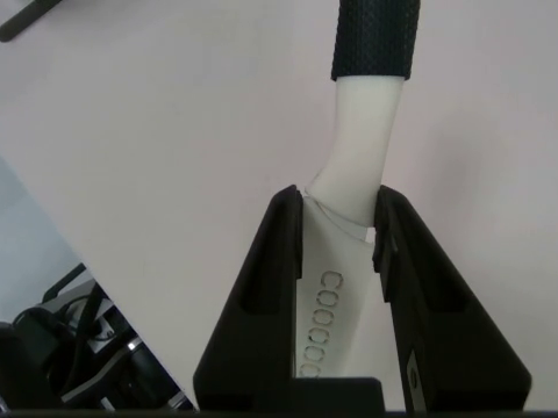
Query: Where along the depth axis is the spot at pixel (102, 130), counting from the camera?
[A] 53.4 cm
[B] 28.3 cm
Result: [B]
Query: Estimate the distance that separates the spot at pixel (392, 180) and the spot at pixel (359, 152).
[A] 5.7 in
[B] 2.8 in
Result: [A]
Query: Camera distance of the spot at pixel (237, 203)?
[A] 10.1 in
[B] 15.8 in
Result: [A]
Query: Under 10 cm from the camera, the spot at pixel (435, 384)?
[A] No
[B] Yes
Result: [B]
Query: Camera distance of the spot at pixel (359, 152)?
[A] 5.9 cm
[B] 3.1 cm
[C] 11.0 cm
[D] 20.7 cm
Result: [C]
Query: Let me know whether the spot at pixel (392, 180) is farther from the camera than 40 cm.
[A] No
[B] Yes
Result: [A]
